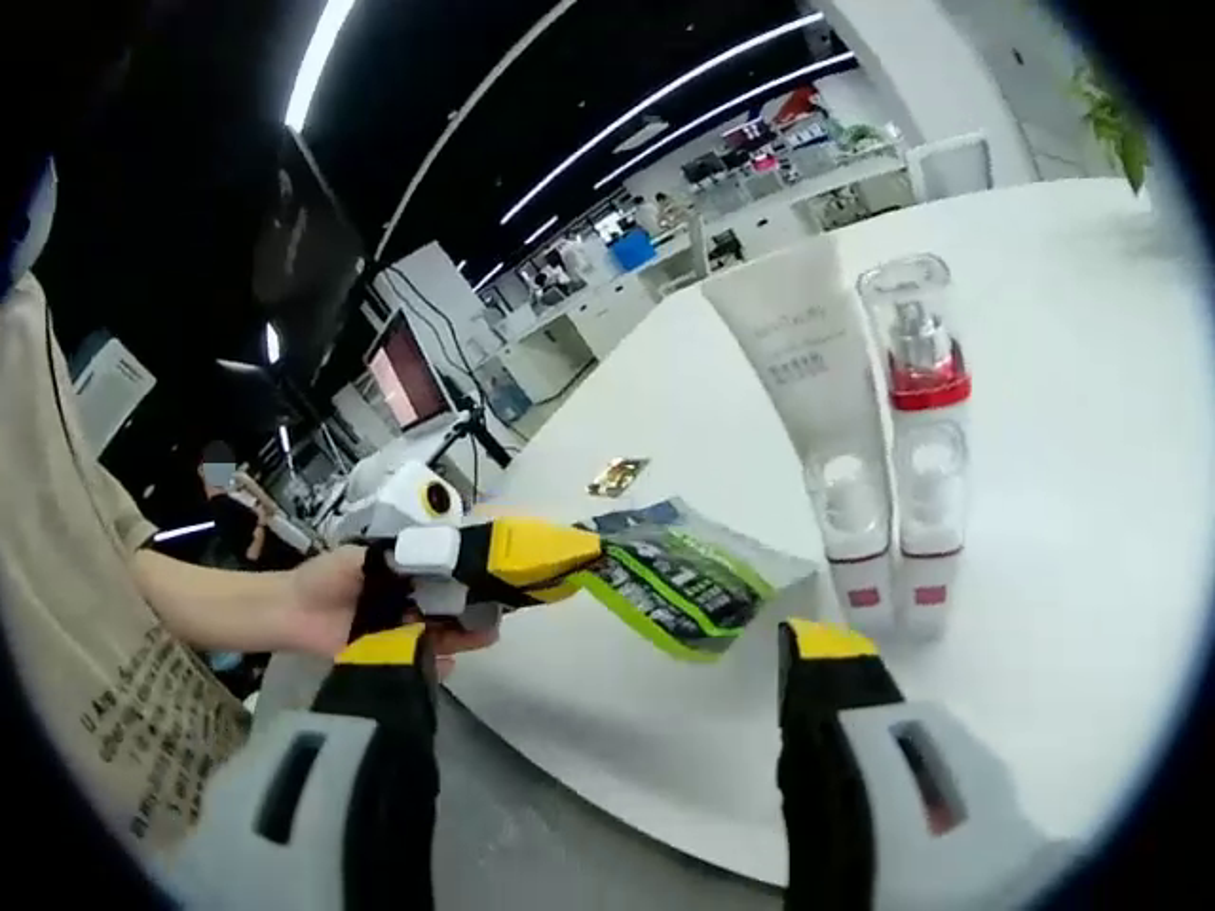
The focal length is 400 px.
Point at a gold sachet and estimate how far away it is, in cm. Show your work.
Location: (617, 475)
Edge pixels: (597, 496), (636, 458)
Apparent size = sqrt((636 - 597)^2 + (496 - 458)^2) = 54 px
Real size ≈ 6.8 cm
Distance = focal length * real size / apparent size = 400 * 6.8 / 54 = 50.4 cm
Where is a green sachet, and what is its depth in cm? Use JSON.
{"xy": [674, 589], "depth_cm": 14.9}
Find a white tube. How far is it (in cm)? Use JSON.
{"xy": [807, 390], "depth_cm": 15.1}
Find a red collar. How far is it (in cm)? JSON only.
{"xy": [931, 391], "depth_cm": 10.9}
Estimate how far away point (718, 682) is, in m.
0.20
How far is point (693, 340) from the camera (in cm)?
70.6
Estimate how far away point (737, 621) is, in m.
0.14
